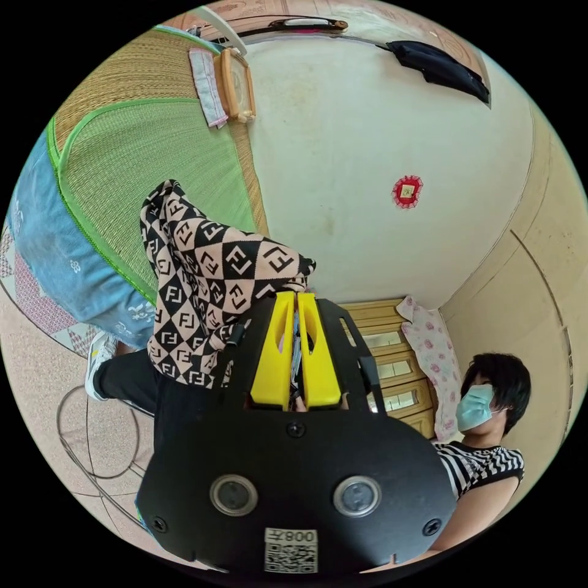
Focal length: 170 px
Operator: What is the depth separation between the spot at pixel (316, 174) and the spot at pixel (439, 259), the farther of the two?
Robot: 53.5cm
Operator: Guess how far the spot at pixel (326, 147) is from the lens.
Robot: 80.6cm
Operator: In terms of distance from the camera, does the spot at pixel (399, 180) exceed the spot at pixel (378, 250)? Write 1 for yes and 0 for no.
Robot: 0
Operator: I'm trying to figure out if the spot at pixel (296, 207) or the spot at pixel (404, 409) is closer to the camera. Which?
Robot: the spot at pixel (296, 207)
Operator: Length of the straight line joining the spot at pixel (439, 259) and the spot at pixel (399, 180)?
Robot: 110.3cm
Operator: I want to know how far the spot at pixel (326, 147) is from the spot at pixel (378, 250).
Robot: 102.8cm
